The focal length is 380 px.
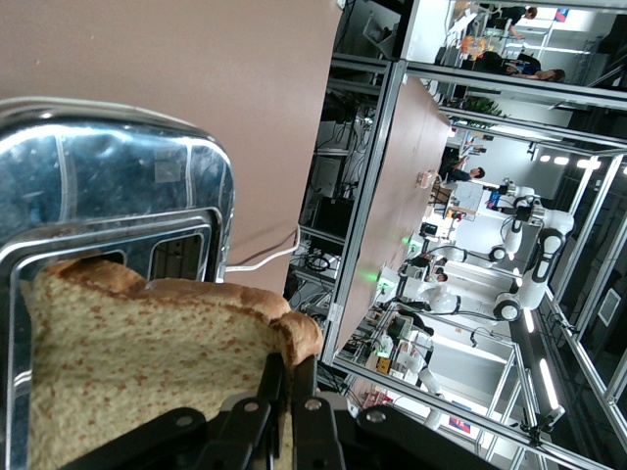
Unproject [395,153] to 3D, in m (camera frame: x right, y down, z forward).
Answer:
(0.327, -0.344, 1.562)

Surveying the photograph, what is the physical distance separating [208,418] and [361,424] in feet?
0.26

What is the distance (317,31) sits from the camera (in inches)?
24.65

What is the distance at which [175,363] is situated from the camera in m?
0.15

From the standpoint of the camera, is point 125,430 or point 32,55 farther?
point 32,55

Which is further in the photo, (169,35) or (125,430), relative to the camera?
(169,35)

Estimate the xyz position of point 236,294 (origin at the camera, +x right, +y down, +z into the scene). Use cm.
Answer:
(-3.2, 2.3, 15.1)

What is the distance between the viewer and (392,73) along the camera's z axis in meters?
1.30

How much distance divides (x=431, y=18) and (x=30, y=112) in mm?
1614

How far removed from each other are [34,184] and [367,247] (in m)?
1.55

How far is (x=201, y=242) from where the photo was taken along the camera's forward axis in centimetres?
21.0

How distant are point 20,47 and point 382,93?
4.022ft

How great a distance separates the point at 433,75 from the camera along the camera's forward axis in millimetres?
1361

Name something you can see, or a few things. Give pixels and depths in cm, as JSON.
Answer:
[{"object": "bread", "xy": [127, 362], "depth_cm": 14.7}]

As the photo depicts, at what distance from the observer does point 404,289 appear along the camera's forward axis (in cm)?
225.1

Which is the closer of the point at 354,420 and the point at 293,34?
the point at 354,420

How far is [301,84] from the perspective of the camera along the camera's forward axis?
63.1 cm

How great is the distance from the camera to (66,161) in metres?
0.12
